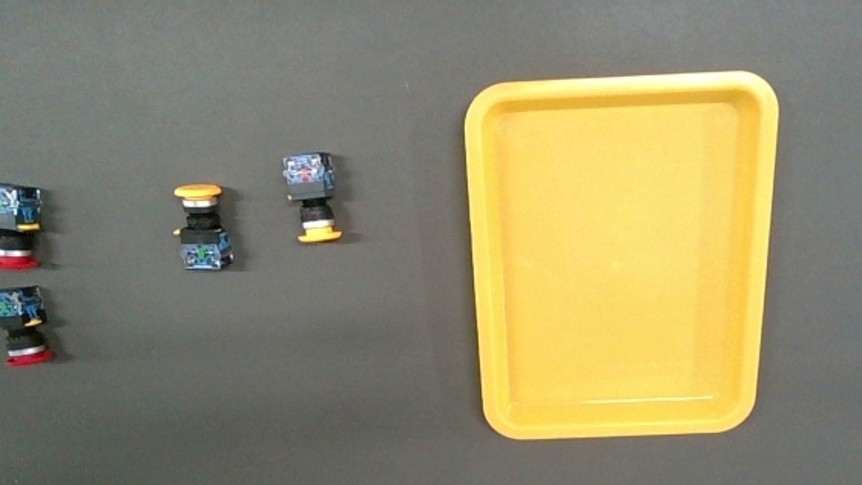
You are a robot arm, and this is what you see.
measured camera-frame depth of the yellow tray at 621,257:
22.1 inches.
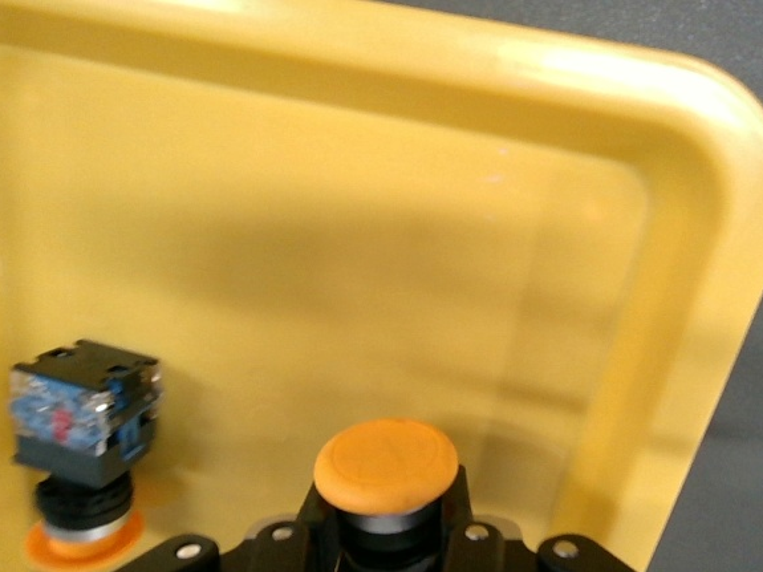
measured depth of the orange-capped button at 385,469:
5.2 inches.
